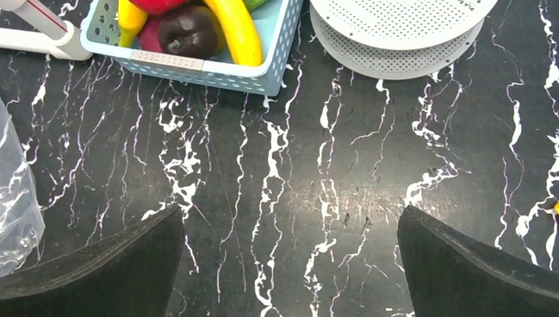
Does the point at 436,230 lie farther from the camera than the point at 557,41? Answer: no
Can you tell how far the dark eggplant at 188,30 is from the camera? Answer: 37.1 cm
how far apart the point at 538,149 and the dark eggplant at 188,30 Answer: 37.0 cm
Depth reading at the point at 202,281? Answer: 39.6 cm
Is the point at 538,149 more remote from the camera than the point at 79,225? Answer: no
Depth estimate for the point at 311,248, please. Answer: 38.3 cm
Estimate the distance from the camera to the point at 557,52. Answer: 38.4 cm
